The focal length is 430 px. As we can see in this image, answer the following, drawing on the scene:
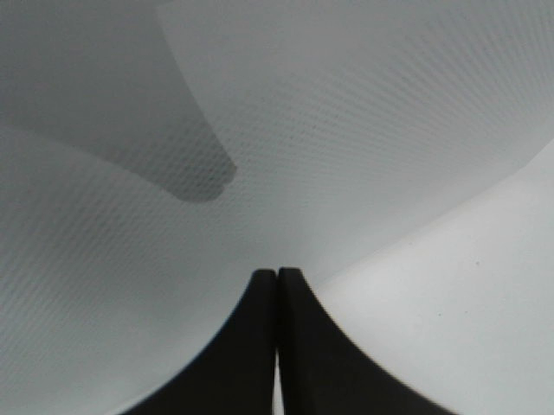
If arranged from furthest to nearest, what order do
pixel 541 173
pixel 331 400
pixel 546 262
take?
1. pixel 541 173
2. pixel 546 262
3. pixel 331 400

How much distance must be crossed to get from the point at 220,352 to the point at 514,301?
9.99 inches

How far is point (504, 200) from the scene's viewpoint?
0.306m

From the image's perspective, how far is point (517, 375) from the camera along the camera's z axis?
248 mm

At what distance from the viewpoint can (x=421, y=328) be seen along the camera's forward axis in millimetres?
260

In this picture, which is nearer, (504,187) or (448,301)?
(448,301)

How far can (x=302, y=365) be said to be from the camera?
7.2 centimetres

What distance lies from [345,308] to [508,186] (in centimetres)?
15.3

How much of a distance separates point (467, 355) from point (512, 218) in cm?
10.4

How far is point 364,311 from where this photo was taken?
0.264m

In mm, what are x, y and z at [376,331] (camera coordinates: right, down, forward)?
(61, 86, 258)

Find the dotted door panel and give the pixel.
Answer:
[346,130]

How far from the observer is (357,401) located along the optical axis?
0.061m

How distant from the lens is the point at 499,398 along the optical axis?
9.51 inches

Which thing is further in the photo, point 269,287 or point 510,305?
point 510,305

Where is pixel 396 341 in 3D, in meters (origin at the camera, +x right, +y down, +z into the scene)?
(0.072, 0.091, 0.255)

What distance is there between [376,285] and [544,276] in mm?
110

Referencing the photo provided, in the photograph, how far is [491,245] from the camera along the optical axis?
11.34 inches
